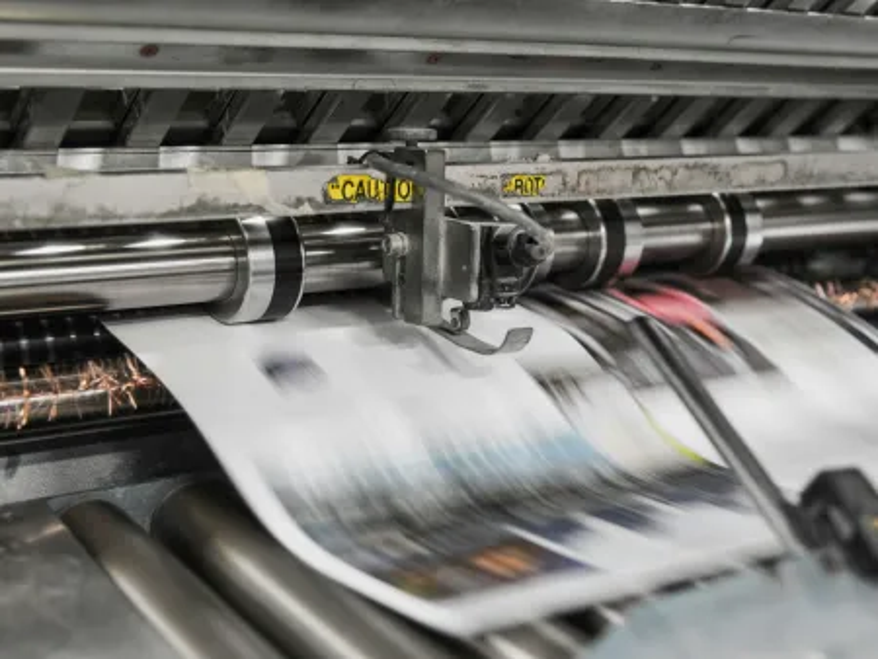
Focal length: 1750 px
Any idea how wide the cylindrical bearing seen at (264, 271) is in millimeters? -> 44 mm
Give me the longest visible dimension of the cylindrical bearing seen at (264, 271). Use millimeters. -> 70 mm
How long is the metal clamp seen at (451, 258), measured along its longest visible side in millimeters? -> 150 mm
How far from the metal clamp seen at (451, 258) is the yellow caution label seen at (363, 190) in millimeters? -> 84 mm
